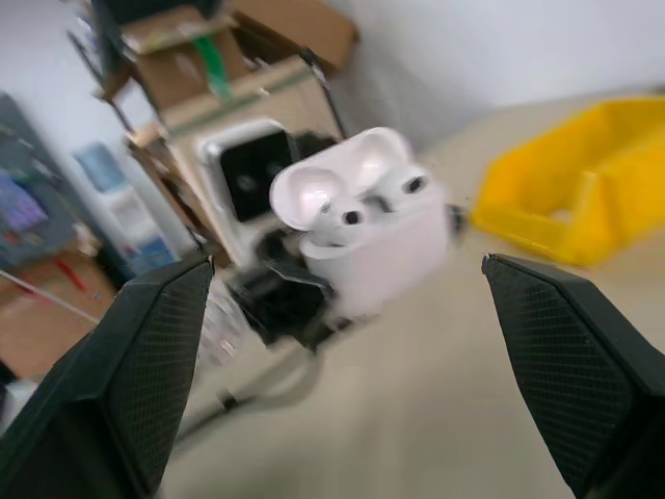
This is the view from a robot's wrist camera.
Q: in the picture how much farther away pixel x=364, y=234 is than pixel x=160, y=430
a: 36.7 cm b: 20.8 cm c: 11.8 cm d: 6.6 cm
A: d
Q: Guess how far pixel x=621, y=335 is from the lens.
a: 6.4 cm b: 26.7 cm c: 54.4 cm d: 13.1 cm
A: a
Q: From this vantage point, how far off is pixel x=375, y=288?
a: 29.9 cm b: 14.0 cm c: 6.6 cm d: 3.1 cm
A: b
